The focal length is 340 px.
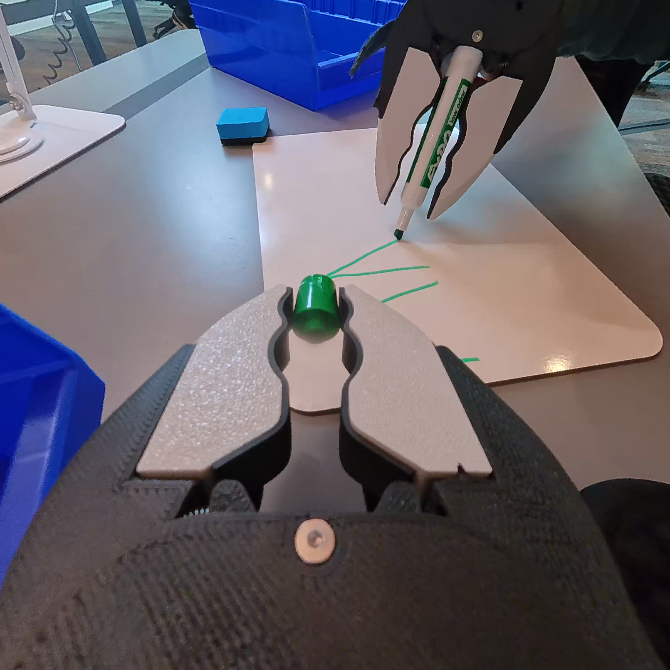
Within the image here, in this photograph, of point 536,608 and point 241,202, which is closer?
point 536,608

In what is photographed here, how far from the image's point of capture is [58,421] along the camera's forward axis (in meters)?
0.118

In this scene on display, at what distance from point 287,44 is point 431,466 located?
47.1 cm

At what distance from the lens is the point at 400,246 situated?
252 millimetres

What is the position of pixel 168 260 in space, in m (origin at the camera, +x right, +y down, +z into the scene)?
(-0.124, -0.057, 0.239)

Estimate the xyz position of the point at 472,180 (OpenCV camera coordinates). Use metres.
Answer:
(0.093, -0.107, 0.227)

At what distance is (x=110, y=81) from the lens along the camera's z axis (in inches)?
18.12

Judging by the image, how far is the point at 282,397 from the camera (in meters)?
0.079

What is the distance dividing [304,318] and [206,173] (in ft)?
0.889

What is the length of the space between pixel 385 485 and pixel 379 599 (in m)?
0.027

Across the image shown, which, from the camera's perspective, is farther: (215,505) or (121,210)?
(121,210)

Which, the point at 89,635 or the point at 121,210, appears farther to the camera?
the point at 121,210

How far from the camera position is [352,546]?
0.170ft

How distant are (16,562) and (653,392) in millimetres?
256

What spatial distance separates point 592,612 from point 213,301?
21.1cm

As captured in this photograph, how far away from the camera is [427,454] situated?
0.227 ft

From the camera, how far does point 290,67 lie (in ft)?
1.247

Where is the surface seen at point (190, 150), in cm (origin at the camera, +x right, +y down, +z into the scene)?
(-15.6, -20.0, 33.8)

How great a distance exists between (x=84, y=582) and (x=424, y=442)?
0.059 meters

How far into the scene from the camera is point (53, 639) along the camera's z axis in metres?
0.042

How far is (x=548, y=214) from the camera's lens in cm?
28.0
